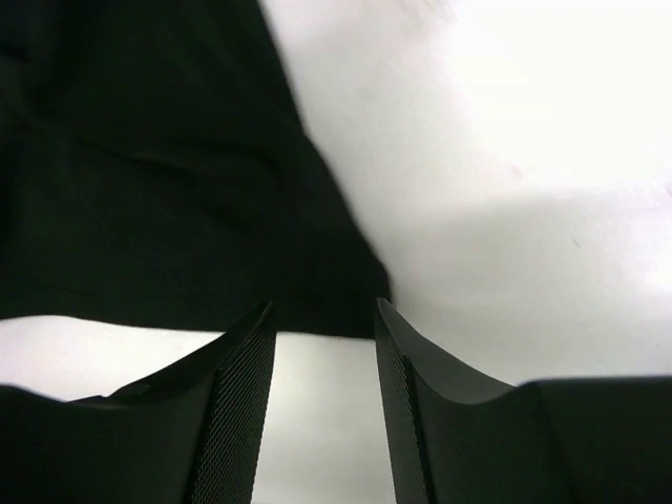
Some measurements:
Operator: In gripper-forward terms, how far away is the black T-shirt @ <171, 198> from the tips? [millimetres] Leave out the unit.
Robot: 77
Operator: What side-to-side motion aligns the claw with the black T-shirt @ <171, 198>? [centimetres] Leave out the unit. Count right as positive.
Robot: -7.9
